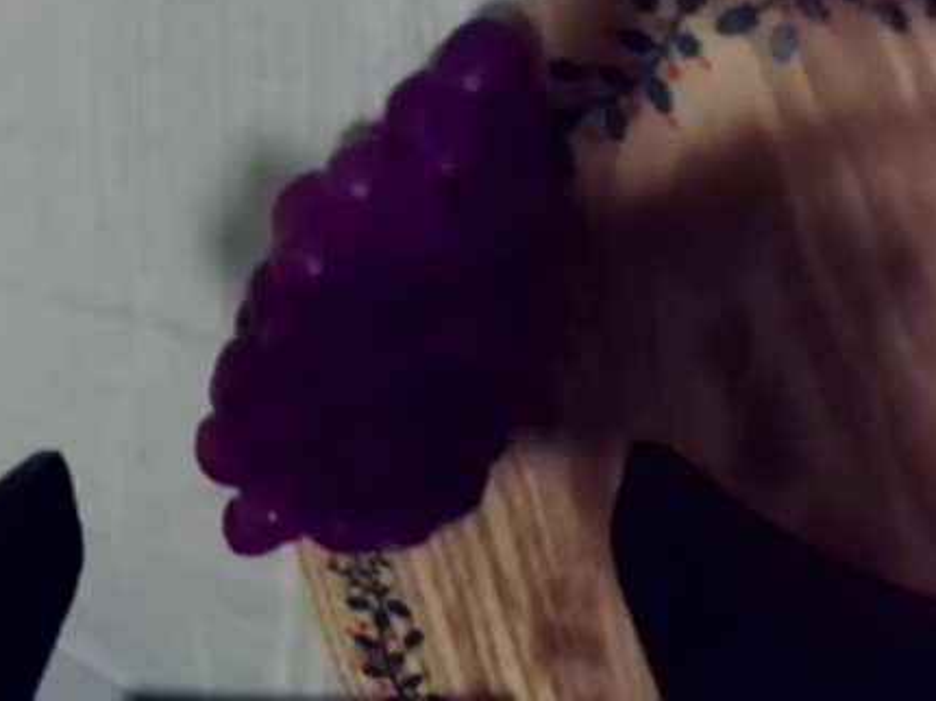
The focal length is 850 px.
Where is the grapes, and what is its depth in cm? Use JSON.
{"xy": [386, 340], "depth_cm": 15.2}
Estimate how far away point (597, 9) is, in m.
0.158
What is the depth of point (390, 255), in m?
0.146
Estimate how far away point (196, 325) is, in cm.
24.3
